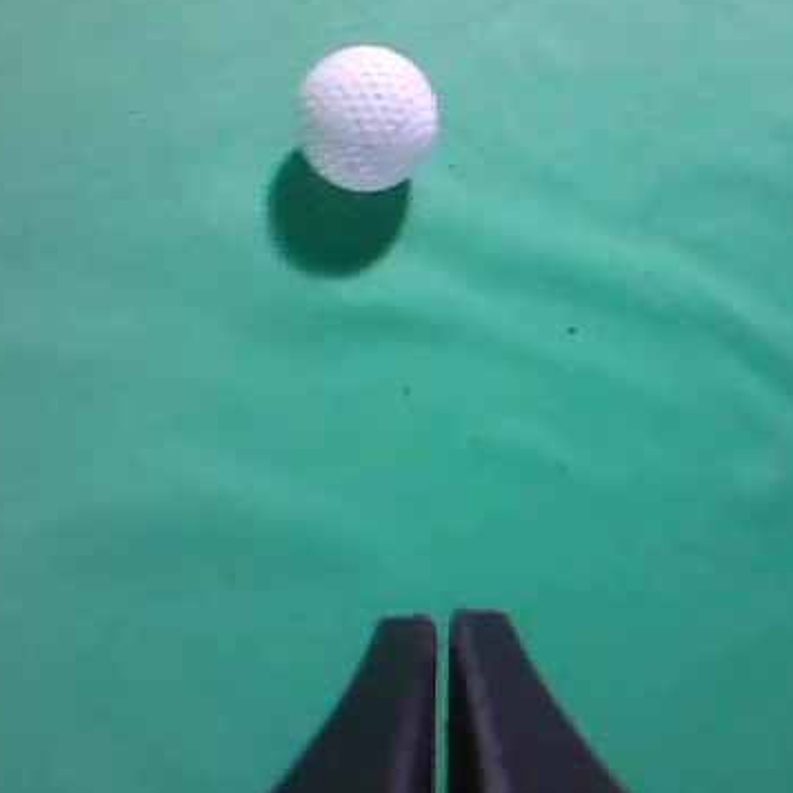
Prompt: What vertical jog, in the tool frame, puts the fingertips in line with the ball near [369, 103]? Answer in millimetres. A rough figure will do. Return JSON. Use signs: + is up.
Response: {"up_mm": 46}

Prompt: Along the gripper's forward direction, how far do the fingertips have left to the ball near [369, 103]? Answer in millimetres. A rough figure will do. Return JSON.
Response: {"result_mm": 193}

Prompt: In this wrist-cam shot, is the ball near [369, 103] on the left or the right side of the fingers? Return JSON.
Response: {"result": "left"}

